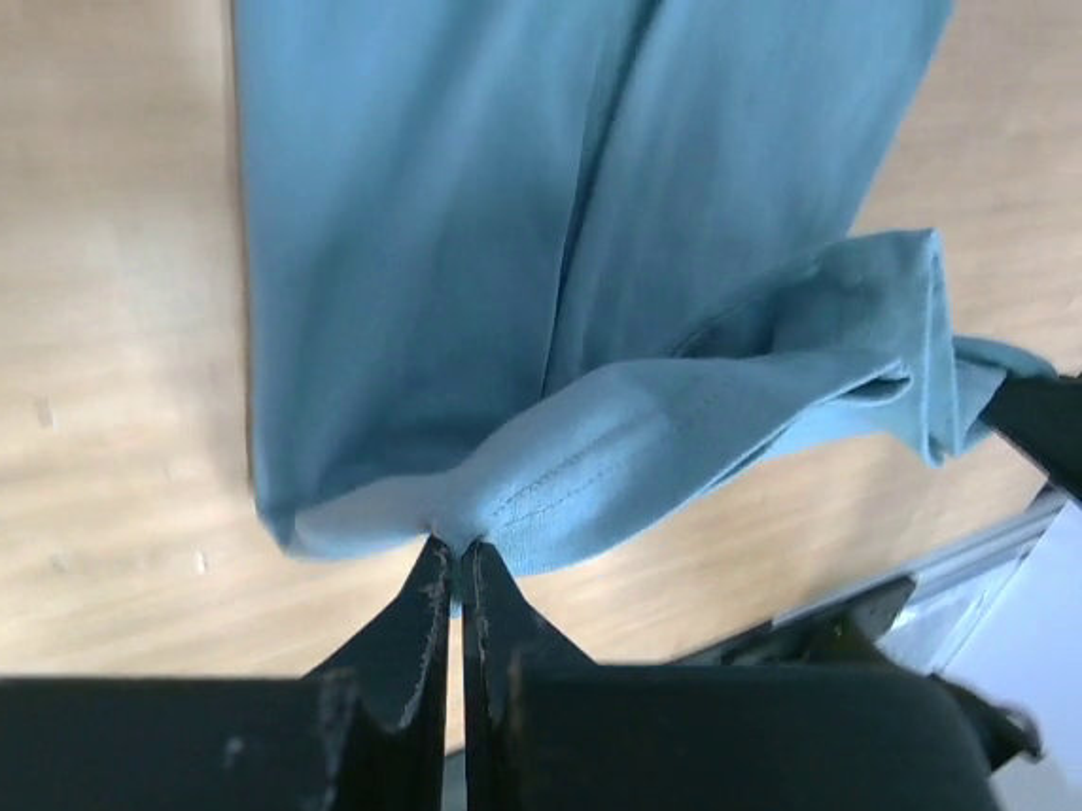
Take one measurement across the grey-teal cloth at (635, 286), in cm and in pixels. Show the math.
Physical size ≈ 19.5 cm
Opposite edges: (250, 286), (944, 286)
Size in pixels = 944 - 250 = 694 px
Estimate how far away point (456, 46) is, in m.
0.192
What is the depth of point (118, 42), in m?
0.163
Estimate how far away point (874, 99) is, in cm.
26.8
